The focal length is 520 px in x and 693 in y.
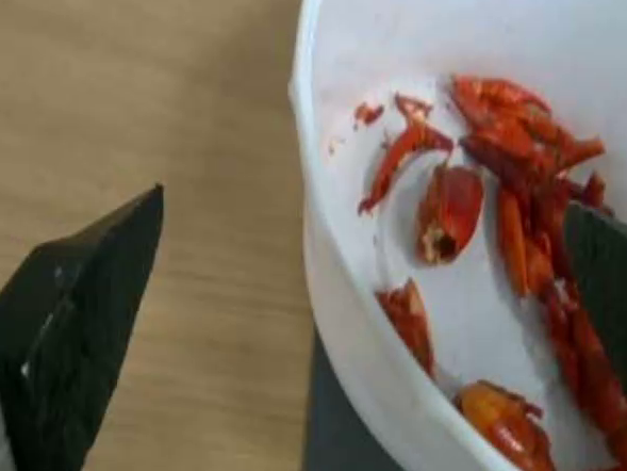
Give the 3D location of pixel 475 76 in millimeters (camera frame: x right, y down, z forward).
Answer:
(93, -68, 293)

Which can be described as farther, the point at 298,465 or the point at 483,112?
the point at 483,112

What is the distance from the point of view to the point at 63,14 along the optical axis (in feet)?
0.944

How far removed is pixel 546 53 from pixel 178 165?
20.4 cm

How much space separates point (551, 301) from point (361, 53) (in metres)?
0.134

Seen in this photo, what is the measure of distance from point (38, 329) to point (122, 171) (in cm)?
19.1

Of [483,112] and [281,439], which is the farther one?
[483,112]

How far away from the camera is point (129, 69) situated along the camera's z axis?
284 millimetres

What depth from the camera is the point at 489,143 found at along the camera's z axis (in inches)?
11.02

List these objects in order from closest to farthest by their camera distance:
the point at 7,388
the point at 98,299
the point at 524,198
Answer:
the point at 7,388 → the point at 98,299 → the point at 524,198

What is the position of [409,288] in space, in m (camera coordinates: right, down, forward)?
(0.044, 0.018, 0.235)

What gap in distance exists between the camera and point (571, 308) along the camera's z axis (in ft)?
0.840

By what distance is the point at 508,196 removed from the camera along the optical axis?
0.273m

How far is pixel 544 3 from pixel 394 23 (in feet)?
0.271

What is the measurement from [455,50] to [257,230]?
0.132 meters

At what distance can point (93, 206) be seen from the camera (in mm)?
250

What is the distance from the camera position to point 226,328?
0.243 metres

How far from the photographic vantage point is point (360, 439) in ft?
0.773

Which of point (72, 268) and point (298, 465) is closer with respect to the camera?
point (72, 268)

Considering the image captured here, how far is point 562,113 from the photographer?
0.285m

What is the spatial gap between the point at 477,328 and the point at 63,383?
0.215 metres

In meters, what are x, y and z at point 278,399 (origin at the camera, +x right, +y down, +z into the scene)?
(-0.016, 0.056, 0.237)

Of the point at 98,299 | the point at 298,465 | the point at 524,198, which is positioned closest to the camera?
the point at 98,299
